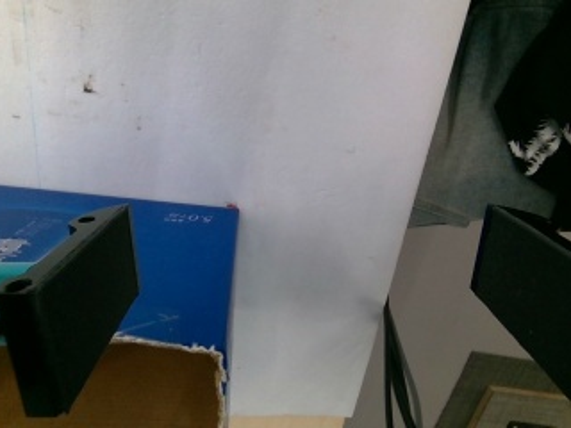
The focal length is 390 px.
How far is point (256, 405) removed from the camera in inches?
15.86

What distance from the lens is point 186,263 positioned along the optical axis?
0.226 m

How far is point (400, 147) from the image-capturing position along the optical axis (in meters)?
0.309

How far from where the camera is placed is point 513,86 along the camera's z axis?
39.9 centimetres

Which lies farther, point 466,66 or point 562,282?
point 466,66

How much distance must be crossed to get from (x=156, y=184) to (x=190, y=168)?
0.100 ft

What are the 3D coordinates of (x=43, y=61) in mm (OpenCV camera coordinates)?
(-170, -107, 264)

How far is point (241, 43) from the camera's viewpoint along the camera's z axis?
27.1 cm

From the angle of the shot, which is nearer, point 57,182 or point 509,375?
point 57,182

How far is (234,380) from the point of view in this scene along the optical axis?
38.7cm

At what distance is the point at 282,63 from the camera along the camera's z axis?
278 millimetres

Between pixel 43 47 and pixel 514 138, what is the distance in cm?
43.5

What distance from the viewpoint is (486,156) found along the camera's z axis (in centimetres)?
42.8

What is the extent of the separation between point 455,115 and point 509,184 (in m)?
0.098

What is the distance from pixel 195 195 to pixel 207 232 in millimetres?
55

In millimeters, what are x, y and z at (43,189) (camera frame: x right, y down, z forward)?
(-191, -19, 297)

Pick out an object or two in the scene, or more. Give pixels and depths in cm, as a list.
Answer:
- box (181, 259): 22.8 cm

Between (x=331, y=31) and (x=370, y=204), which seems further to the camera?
(x=370, y=204)
